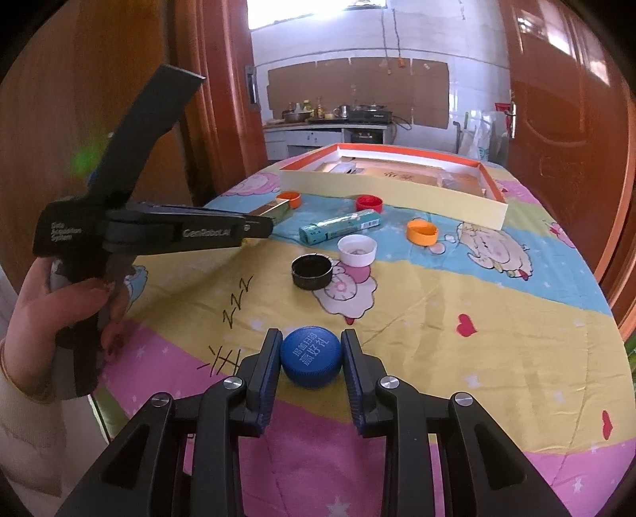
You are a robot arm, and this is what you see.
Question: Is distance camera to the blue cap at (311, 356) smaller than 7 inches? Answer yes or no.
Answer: Yes

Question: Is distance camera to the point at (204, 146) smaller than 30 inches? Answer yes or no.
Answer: Yes

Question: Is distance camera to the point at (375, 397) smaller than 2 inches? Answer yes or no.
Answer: No

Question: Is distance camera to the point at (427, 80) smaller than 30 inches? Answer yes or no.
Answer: No

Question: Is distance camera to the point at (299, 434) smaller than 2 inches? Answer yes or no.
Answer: No

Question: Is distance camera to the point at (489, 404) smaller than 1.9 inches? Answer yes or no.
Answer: No

